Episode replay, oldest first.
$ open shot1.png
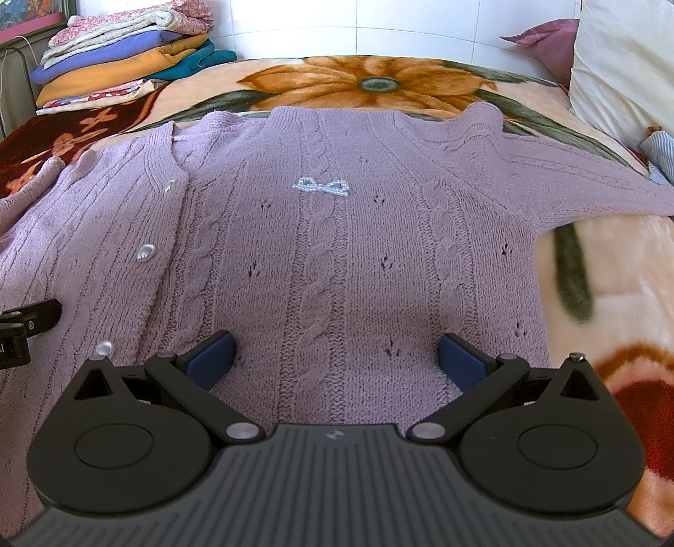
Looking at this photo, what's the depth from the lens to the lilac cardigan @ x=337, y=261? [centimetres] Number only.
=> 16.5
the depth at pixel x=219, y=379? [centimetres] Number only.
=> 11.8
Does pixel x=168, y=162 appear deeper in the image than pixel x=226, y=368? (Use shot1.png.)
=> yes
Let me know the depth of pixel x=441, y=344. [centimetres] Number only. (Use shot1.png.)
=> 12.7
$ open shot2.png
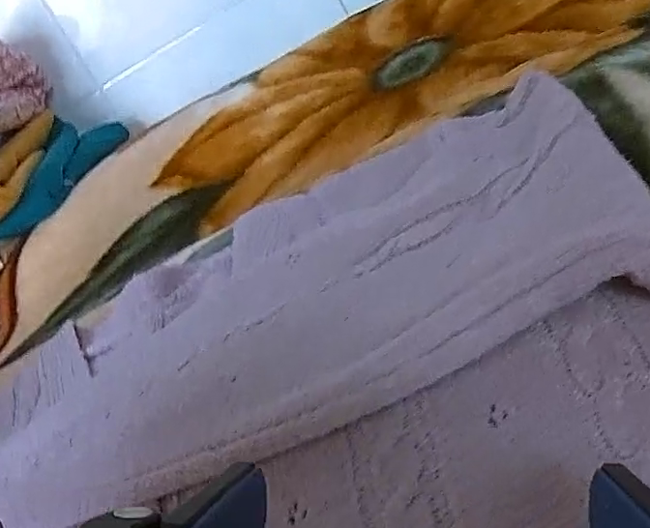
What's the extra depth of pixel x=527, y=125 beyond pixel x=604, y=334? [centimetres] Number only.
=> 10.0
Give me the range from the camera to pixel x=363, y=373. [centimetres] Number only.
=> 25.1
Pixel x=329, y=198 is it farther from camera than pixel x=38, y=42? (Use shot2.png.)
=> no
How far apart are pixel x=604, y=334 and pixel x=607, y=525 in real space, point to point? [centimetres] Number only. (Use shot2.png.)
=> 10.8
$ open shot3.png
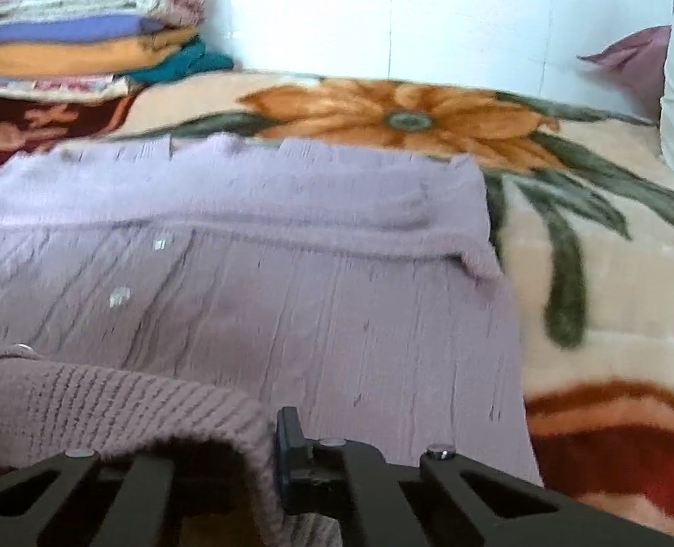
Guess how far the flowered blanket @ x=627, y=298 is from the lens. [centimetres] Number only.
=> 31.9
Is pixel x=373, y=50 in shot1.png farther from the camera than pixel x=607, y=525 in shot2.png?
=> yes
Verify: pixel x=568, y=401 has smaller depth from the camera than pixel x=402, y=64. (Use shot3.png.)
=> yes
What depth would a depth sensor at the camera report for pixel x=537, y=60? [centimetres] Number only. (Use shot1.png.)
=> 65.3
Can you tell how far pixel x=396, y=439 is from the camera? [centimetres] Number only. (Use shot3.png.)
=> 21.2
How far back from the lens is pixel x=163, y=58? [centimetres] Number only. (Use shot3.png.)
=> 76.9
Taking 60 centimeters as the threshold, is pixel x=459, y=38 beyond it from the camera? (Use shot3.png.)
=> yes
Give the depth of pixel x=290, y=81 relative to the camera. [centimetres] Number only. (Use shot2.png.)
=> 70.3
